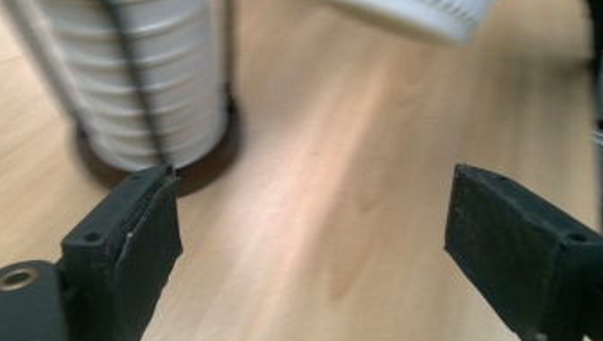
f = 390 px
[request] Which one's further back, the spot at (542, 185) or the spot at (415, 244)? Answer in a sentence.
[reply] The spot at (542, 185) lies farther out.
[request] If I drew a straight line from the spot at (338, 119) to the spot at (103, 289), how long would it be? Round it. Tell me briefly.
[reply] Just about 0.22 m.
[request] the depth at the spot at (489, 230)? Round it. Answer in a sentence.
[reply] The camera is 0.09 m from the spot at (489, 230).
